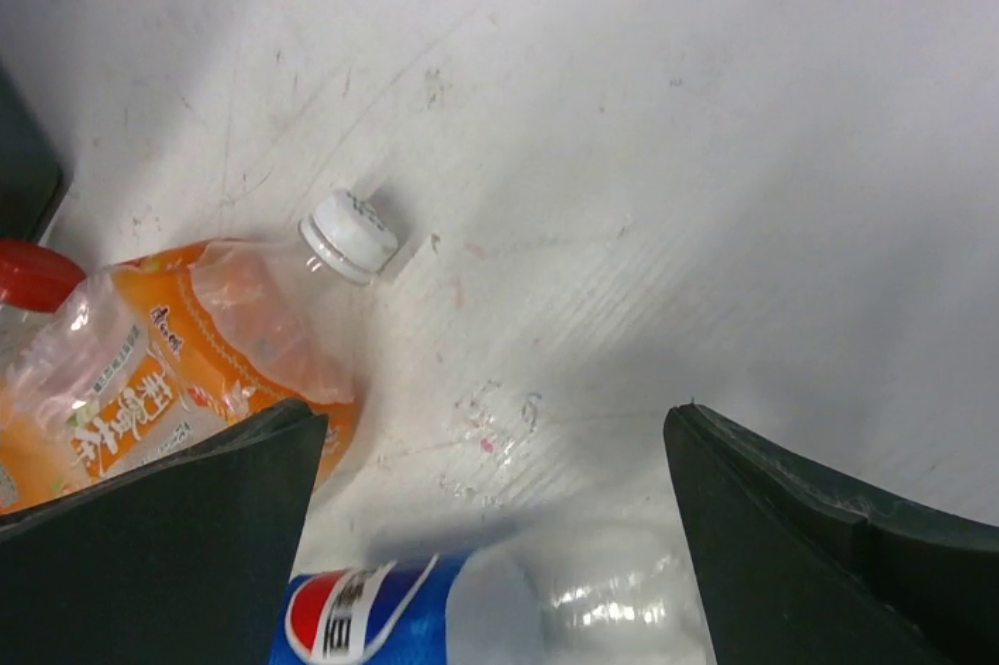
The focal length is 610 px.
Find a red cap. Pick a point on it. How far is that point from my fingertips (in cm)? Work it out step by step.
Where the fingertips would meet: at (491, 412), depth ≈ 14.9 cm
Red cap: at (24, 275), depth ≈ 26.9 cm
Ahead = object depth - fingertip depth = 26.9 - 14.9 = 12.0 cm
Right of the fingertips ≈ -21.1 cm
Down from the fingertips ≈ -4.6 cm
Distance = sqrt(ahead^2 + right^2 + down^2) = sqrt(12.0^2 + (-21.1)^2 + (-4.6)^2) = 24.7 cm
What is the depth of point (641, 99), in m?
0.19
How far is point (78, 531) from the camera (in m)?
0.07
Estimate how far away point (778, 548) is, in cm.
9.0
